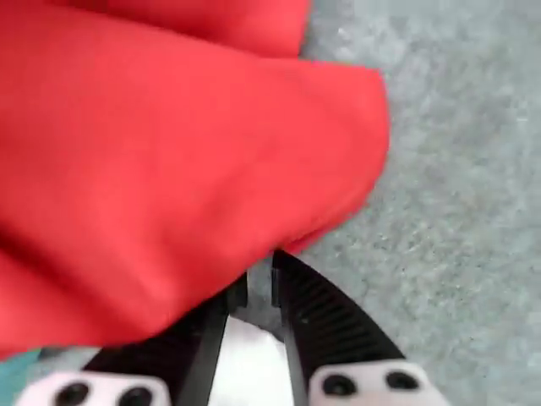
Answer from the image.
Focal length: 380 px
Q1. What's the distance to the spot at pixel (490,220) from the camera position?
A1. About 0.142 meters.

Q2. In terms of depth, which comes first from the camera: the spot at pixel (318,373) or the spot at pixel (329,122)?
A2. The spot at pixel (318,373).

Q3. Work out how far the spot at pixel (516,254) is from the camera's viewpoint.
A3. About 0.146 meters.

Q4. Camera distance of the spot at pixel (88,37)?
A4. About 0.103 meters.

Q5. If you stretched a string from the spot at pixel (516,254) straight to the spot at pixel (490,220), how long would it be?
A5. About 0.018 meters.

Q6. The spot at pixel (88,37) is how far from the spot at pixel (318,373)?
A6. About 0.100 meters.

